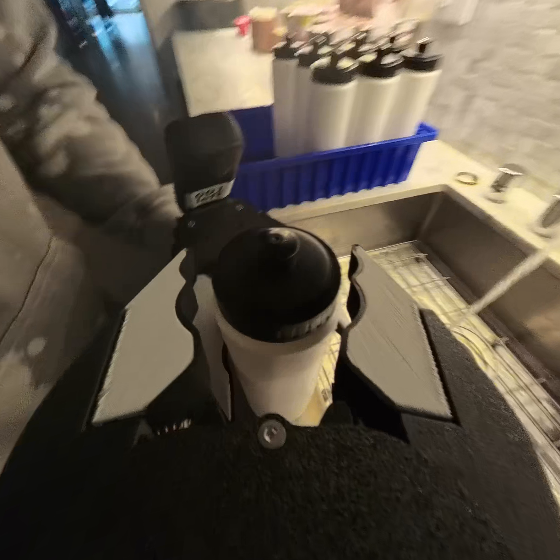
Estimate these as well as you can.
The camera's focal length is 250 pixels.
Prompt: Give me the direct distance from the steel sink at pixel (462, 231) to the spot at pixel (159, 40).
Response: The Euclidean distance from the steel sink at pixel (462, 231) to the spot at pixel (159, 40) measures 307.3 centimetres.

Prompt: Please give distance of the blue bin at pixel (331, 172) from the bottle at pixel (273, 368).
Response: The Euclidean distance from the blue bin at pixel (331, 172) to the bottle at pixel (273, 368) measures 42.3 centimetres.

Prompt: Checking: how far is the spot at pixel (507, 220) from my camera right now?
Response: As far as I can tell, the spot at pixel (507, 220) is 46.0 centimetres from the camera.

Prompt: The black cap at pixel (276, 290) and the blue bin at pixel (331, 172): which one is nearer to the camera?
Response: Between the blue bin at pixel (331, 172) and the black cap at pixel (276, 290), the nearer to the camera turns out to be the black cap.

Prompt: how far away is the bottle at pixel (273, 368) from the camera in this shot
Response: Along the camera's viewing axis, the bottle at pixel (273, 368) is 13.0 centimetres out.

